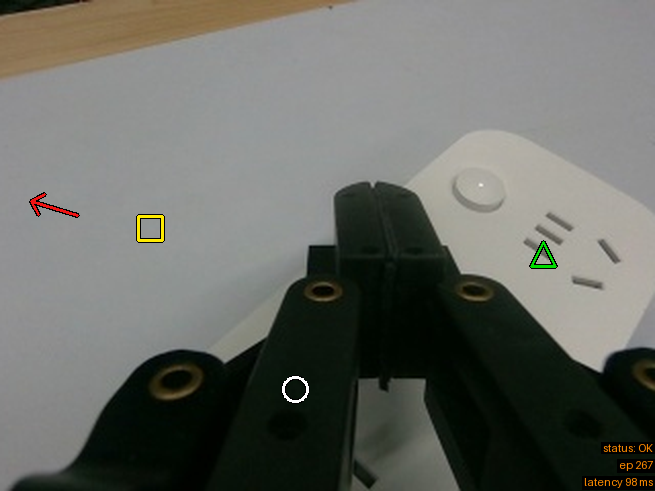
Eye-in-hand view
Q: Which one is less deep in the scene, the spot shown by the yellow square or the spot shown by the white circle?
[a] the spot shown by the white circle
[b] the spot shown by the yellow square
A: a
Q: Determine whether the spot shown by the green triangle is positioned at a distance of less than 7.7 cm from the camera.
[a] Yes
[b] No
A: b
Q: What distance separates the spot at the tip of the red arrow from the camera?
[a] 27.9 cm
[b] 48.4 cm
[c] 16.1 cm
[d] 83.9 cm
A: c
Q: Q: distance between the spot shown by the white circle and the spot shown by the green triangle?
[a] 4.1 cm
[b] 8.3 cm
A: b
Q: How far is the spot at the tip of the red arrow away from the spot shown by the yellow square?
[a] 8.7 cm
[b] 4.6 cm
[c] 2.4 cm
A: b
